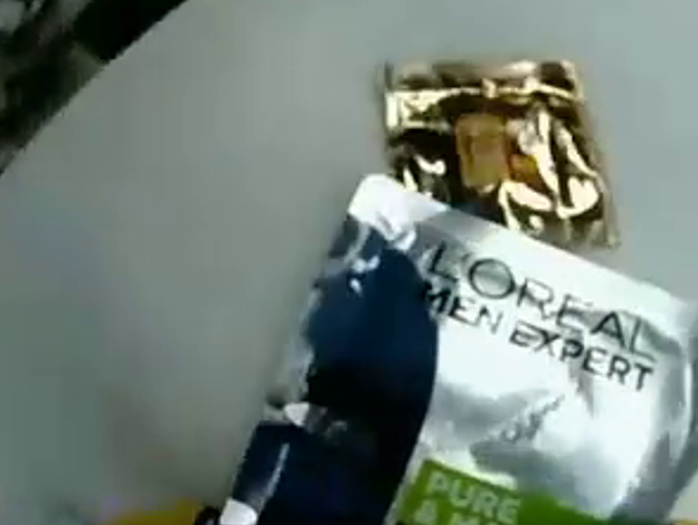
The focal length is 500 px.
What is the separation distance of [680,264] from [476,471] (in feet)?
0.275

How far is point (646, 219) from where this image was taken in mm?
129

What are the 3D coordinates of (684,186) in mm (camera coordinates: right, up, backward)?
(104, 26, -131)

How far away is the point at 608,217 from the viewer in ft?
0.431

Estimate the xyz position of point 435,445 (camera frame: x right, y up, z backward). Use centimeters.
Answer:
(2.0, -4.5, -11.7)

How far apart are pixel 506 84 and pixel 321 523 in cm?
14.2

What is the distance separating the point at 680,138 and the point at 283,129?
5.15 inches

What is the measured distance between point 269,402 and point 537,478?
0.237ft

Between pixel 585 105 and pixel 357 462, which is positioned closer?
pixel 357 462

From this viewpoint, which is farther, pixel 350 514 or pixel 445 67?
pixel 445 67

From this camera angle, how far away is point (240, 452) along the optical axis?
12.7 cm

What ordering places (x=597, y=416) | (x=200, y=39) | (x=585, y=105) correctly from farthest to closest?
1. (x=200, y=39)
2. (x=585, y=105)
3. (x=597, y=416)

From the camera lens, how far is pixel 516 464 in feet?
0.366

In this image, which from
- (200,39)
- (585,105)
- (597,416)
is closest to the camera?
(597,416)

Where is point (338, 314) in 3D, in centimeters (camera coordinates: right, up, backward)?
(-0.3, -1.4, -13.3)

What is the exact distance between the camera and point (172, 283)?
0.146 meters

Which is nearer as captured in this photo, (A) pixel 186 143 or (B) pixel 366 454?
(B) pixel 366 454

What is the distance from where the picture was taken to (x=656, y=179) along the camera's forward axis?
133mm

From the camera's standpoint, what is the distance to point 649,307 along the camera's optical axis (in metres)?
0.120

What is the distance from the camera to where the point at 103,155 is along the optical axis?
0.556 feet

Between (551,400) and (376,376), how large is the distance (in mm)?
45

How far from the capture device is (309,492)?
0.118m

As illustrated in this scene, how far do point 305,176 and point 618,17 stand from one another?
13.4 cm
